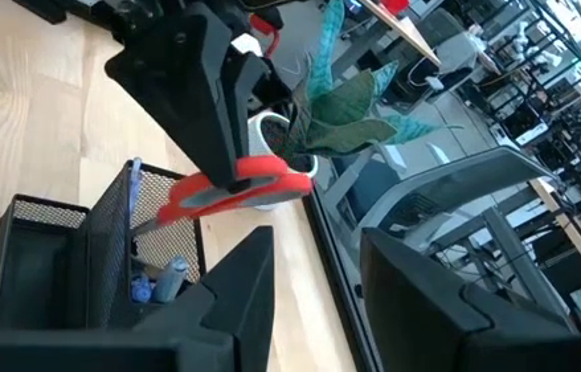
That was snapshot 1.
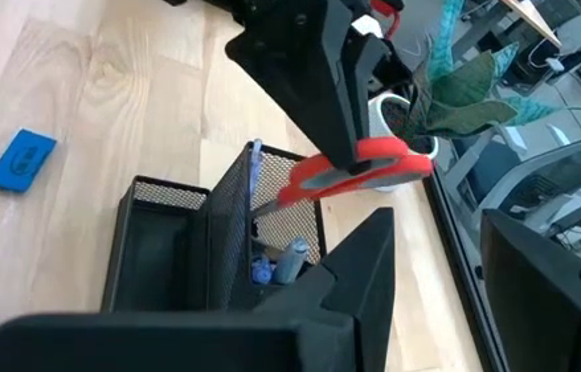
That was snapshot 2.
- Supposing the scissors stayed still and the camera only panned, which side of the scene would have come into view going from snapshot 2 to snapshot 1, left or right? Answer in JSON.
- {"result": "right"}
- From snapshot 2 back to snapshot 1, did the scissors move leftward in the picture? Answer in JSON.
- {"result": "yes"}
